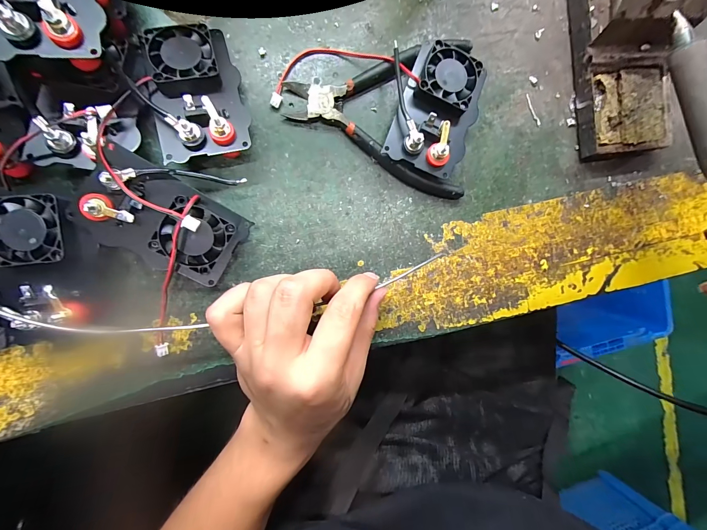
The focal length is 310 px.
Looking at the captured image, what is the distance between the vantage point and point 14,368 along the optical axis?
0.676 feet

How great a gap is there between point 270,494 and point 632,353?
1174 mm

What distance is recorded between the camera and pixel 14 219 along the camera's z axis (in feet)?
0.596

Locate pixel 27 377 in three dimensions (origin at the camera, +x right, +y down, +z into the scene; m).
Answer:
(-0.220, 0.076, 0.208)

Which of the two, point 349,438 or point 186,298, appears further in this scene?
point 349,438

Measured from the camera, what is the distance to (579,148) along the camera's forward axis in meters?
0.262

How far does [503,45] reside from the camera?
0.822ft

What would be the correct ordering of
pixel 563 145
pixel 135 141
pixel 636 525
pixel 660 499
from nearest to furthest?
1. pixel 135 141
2. pixel 563 145
3. pixel 636 525
4. pixel 660 499

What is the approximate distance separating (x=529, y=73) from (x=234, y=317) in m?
0.295

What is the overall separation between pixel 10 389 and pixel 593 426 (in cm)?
151.8

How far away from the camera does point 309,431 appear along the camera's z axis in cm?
19.7

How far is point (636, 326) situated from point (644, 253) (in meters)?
0.729

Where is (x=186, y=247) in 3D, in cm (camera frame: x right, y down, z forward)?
(-10.7, -1.1, 19.7)

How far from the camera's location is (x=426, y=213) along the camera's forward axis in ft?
0.818

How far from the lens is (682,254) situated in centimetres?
28.3

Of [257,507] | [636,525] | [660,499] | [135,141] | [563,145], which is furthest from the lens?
[660,499]

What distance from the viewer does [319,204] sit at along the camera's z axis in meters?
0.235

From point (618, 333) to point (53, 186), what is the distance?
1.084 m

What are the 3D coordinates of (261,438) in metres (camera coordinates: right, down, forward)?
(-0.064, 0.121, 0.215)

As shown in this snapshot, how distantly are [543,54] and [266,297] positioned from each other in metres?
0.293

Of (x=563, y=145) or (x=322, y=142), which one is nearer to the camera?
(x=322, y=142)

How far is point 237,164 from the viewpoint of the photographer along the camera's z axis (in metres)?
0.223

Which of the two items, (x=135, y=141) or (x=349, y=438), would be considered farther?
(x=349, y=438)
